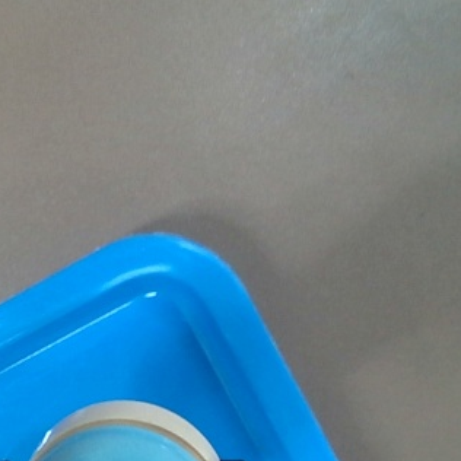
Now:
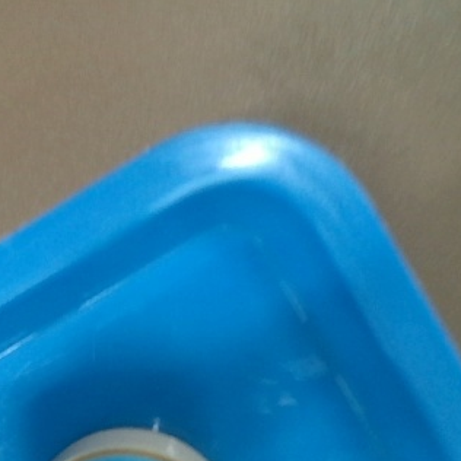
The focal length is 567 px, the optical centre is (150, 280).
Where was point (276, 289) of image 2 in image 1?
[190, 336]
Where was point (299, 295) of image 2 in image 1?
[206, 341]
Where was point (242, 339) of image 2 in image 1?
[166, 369]
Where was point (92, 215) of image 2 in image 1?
[59, 290]
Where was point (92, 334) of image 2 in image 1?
[60, 362]
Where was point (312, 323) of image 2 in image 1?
[215, 360]
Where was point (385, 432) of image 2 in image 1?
[262, 438]
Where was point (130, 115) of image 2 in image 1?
[92, 207]
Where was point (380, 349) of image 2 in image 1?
[250, 385]
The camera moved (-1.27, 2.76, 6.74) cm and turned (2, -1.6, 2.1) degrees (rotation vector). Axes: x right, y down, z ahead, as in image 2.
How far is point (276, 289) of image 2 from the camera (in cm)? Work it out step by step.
Same point in image 1: (190, 336)
Lens distortion: small
Without the rotation = (190, 336) rotated by (-2, 1.6, -2.1) degrees = (209, 354)
Parallax in x = 209 - 276 = -67 px
Pixels from centre = 209 - 150 = 59 px
Depth = (focal length * move right - pixels from centre * move ahead) / parallax = (567 * (-1.27) - 59 * 6.74) / (-67) = (-720.09 - 397.66) / (-67) = -1117.75 / (-67) = 16.7 cm
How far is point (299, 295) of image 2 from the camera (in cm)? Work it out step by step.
Same point in image 1: (206, 341)
Lens distortion: small
Without the rotation = (206, 341) rotated by (-2, 1.6, -2.1) degrees = (225, 359)
Parallax in x = 225 - 299 = -74 px
Pixels from centre = 225 - 150 = 75 px
Depth = (focal length * move right - pixels from centre * move ahead) / parallax = (567 * (-1.27) - 75 * 6.74) / (-74) = (-720.09 - 505.5) / (-74) = -1225.59 / (-74) = 16.6 cm
